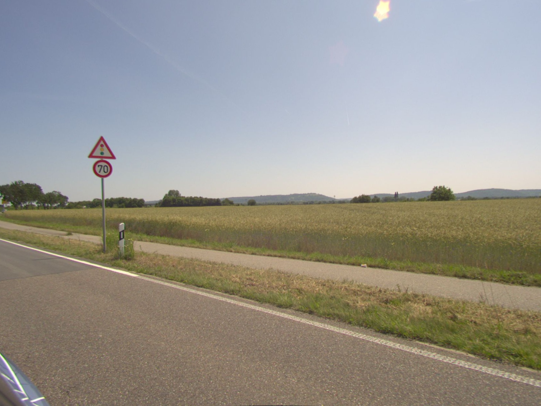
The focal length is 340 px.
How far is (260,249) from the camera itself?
15358mm

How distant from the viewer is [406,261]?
1097 centimetres

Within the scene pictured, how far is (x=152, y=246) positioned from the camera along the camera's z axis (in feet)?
54.9

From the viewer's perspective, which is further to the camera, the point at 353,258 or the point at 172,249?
the point at 172,249

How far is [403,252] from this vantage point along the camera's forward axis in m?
11.2

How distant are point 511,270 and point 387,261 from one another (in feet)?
10.6

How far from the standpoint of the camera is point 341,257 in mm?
12303

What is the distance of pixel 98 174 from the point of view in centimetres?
1113

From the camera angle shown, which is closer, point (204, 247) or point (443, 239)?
point (443, 239)

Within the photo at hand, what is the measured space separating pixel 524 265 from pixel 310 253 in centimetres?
702

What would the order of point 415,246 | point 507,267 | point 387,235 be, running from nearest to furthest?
1. point 507,267
2. point 415,246
3. point 387,235

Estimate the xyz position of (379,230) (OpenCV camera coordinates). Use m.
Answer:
(4.30, 1.08, 13.25)

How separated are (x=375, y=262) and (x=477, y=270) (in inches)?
112

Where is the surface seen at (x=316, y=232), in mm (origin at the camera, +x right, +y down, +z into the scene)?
(1853, 1155, 13515)

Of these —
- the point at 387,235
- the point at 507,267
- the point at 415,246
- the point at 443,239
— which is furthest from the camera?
the point at 387,235

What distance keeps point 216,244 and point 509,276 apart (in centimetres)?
1110

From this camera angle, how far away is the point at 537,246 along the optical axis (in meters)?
9.07

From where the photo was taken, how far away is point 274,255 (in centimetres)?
1260

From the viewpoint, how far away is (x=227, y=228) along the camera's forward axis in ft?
56.6

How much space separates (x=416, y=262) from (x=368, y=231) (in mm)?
3530

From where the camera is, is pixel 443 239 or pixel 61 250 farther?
pixel 61 250

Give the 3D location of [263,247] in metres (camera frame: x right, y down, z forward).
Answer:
(-0.29, 1.95, 15.19)

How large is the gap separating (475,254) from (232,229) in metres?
10.7
